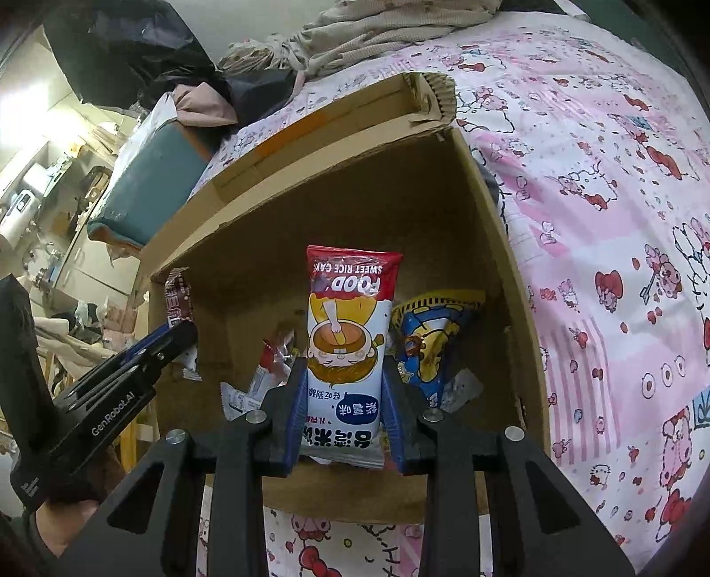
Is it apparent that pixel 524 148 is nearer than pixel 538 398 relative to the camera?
No

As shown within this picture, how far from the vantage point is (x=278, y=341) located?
24.1cm

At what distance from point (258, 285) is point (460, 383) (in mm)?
213

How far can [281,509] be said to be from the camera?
12.0cm

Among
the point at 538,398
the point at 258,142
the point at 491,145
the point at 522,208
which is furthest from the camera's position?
the point at 258,142

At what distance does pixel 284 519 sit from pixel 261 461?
8.71 inches

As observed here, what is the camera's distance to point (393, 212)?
0.183m

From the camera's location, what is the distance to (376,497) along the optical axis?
0.120 metres

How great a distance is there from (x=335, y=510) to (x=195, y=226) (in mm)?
317

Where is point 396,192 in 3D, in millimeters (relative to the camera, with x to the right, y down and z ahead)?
(33, -64, 161)

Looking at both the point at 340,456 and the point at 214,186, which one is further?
the point at 214,186

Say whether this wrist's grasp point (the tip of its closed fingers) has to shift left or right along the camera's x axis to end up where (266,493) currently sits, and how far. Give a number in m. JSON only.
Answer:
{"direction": "left", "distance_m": 0.053}

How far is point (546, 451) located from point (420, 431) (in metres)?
0.061

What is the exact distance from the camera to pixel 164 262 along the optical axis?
0.221 m

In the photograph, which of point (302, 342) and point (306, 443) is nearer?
point (306, 443)

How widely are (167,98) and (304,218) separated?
953 millimetres

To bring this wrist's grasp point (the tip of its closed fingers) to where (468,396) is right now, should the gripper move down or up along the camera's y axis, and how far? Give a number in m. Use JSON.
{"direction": "down", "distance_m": 0.034}

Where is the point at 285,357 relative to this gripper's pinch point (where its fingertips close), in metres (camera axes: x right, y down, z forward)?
(-0.051, 0.017, 0.098)

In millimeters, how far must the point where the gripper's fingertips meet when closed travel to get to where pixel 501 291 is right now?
97

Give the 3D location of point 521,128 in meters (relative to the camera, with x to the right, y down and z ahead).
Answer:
(0.204, -0.191, 0.221)

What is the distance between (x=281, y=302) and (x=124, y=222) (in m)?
0.452

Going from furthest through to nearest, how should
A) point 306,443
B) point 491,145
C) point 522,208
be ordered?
point 491,145, point 522,208, point 306,443

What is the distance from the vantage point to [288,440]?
0.072 metres

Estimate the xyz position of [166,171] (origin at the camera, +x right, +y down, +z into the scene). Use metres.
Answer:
(-0.464, -0.326, 0.552)

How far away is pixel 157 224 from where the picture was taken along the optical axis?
1.654 ft

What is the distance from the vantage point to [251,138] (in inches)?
23.77

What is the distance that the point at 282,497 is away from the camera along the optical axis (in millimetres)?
135
